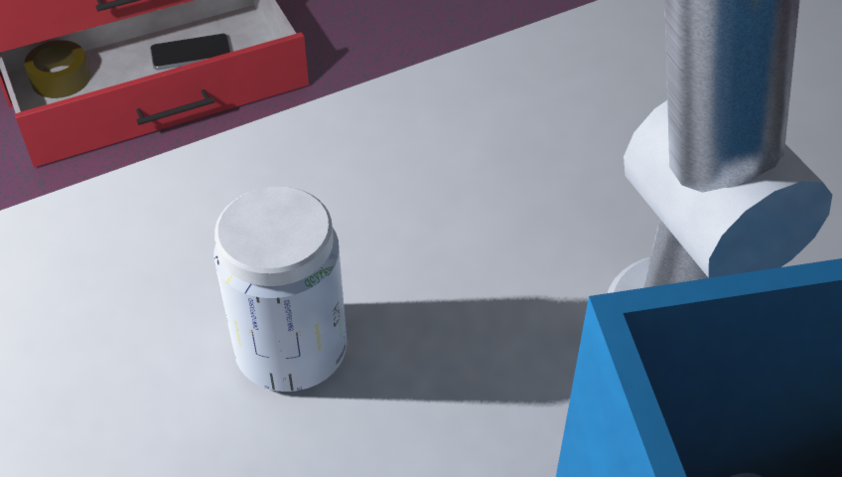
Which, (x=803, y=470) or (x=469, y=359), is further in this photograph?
(x=469, y=359)

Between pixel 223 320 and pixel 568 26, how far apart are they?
15.92 inches

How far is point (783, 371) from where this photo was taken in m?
0.510

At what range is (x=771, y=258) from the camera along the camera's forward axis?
0.596 meters

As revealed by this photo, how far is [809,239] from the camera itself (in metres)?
0.600

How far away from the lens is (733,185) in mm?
558

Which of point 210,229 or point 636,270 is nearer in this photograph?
point 636,270

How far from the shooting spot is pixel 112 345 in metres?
0.713

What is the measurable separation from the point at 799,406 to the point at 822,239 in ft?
0.877

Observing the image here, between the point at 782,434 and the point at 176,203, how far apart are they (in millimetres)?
451

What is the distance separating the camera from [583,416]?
495 mm

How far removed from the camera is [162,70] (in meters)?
2.063

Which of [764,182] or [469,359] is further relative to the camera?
[469,359]

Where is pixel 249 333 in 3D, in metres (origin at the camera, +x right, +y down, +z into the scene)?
(-0.100, 0.056, 0.644)

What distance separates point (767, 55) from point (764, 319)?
0.117 m

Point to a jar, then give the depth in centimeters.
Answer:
(281, 287), 61.3 centimeters

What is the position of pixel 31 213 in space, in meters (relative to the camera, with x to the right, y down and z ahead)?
(-0.280, -0.018, 0.791)

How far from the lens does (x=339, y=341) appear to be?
680 millimetres
